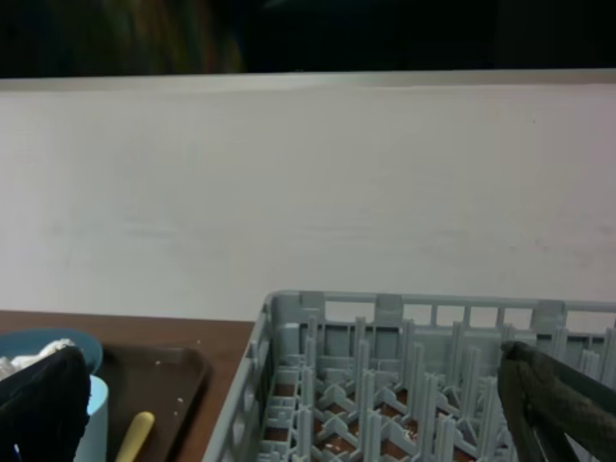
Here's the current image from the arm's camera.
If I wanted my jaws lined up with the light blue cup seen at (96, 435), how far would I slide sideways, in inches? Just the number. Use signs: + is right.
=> -5.9
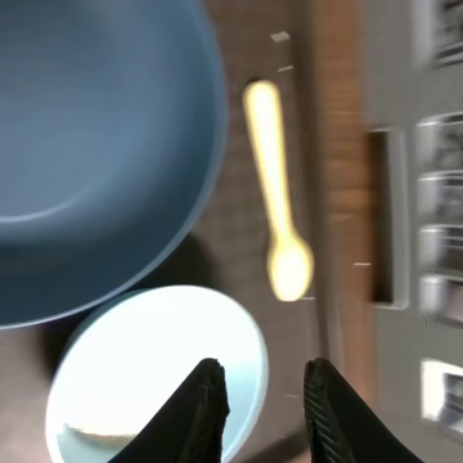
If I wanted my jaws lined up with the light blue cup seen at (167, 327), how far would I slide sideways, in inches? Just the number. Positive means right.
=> -2.2
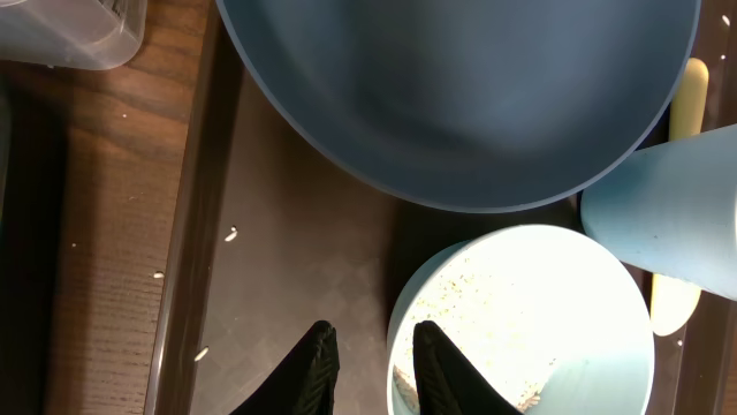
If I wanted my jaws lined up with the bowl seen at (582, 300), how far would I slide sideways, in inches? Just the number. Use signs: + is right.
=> 4.0
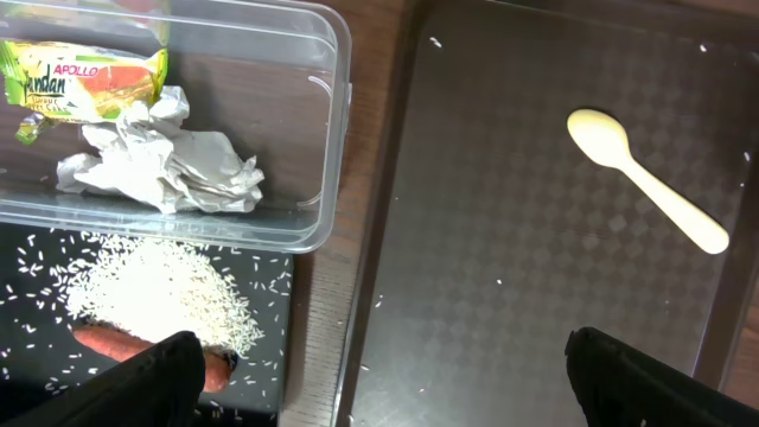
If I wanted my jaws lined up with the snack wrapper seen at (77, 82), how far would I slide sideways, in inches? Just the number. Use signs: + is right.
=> -8.7
